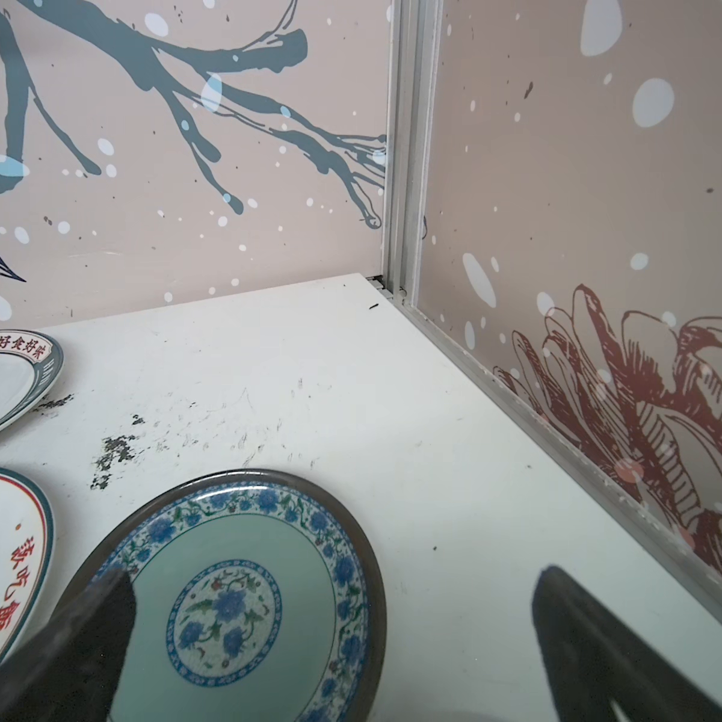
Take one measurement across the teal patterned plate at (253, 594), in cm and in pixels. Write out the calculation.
True span ≈ 15.1 cm
Opposite edges: (62, 595), (383, 595)
Span in the image = 383 - 62 = 321 px
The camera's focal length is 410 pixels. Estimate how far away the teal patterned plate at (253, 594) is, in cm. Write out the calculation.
Depth = focal length * true span / span in the image = 410 * 15.1 / 321 = 19.3 cm
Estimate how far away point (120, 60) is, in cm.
37.0
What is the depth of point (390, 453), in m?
0.28
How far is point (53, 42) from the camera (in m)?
0.35
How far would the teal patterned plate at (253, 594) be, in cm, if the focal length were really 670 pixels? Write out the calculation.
Depth = focal length * true span / span in the image = 670 * 15.1 / 321 = 31.5 cm
